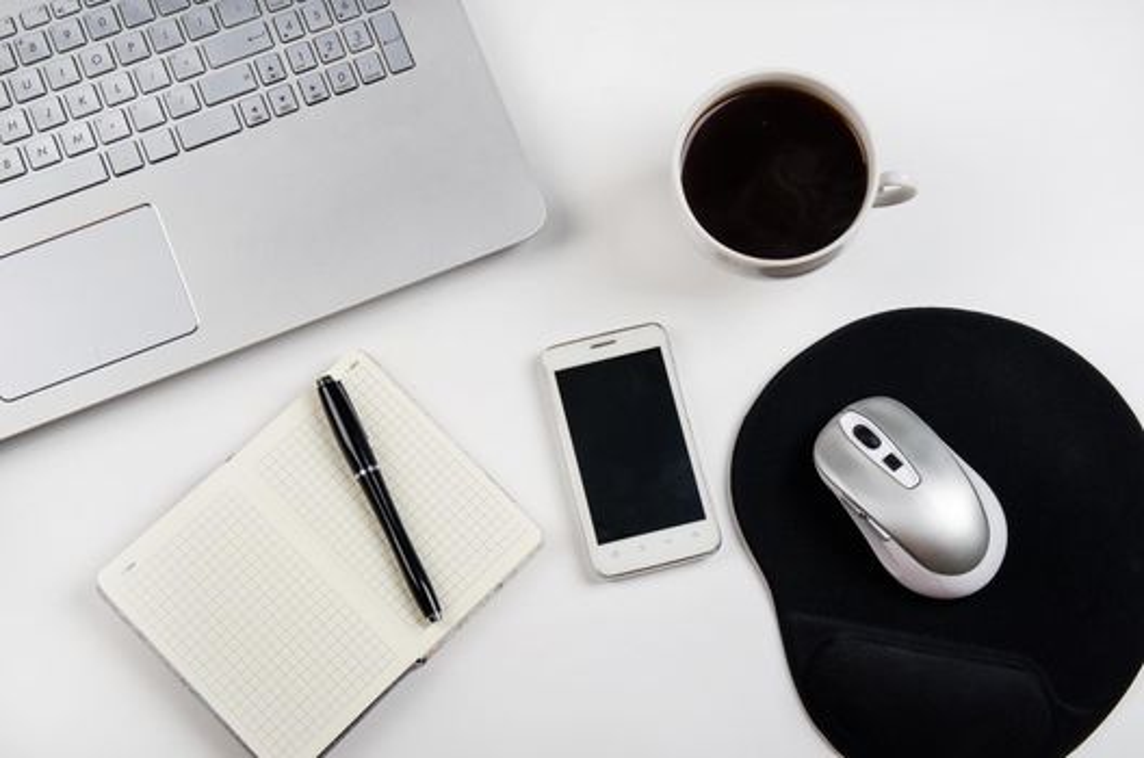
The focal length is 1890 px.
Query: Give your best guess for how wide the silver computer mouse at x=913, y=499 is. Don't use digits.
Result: Two inches
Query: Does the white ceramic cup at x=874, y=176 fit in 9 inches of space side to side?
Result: Yes
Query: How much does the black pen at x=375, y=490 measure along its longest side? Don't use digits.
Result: Five inches
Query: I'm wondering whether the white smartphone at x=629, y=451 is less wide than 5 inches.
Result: Yes
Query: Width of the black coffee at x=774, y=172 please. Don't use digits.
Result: Three inches
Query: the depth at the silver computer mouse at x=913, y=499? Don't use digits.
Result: Thirty-five inches
